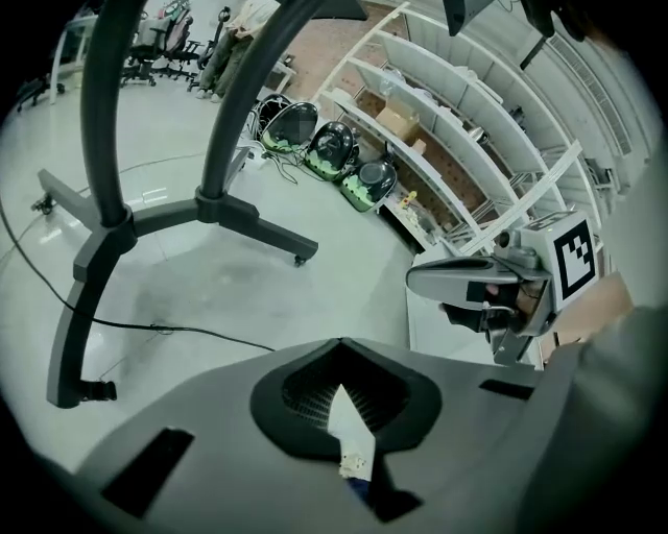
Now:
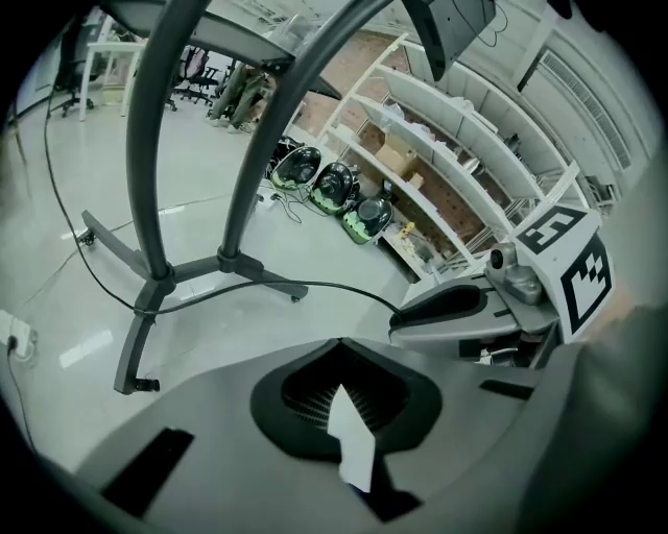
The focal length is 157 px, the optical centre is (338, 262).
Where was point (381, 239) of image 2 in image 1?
[383, 207]
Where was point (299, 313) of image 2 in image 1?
[305, 279]
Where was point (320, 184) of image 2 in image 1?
[317, 145]
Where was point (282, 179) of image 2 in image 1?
[274, 139]
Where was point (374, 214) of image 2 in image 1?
[377, 178]
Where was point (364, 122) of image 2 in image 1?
[360, 90]
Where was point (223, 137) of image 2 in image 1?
[207, 106]
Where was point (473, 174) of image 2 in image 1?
[478, 142]
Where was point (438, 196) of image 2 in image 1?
[440, 166]
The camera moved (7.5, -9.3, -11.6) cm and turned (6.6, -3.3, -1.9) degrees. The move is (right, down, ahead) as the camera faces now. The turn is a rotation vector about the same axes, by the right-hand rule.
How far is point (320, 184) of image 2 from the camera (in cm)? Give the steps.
Match in image 1: (317, 145)
Lens distortion: too large to triangulate
Depth by eye ≈ 117.0 cm
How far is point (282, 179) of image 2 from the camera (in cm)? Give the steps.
Match in image 1: (274, 139)
Lens distortion: too large to triangulate
Depth by eye ≈ 105.6 cm
